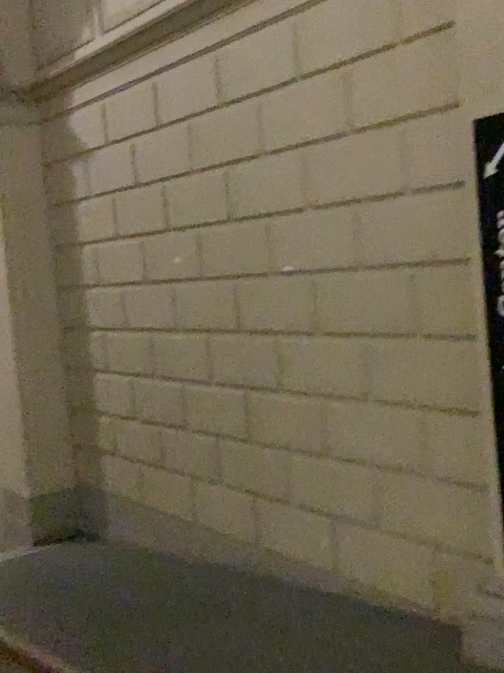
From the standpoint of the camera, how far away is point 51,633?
13.8 ft

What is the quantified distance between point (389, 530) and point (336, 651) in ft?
1.88

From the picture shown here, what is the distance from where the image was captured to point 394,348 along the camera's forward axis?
3.78m

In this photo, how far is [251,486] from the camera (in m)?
4.80

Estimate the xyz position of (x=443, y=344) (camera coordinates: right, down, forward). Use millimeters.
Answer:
(725, 30, 3558)

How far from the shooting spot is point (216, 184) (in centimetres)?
476

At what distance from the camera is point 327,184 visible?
4031 millimetres

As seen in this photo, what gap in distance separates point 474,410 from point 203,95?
2.26m

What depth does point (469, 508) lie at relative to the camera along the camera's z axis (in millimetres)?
3529

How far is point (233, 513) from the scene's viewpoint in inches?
196

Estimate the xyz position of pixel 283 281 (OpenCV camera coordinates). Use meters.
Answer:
(0.14, -0.25, 4.38)

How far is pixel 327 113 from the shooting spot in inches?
157

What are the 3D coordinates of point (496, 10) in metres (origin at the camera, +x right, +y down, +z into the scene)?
(0.77, -1.03, 2.95)

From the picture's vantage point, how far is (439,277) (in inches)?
139
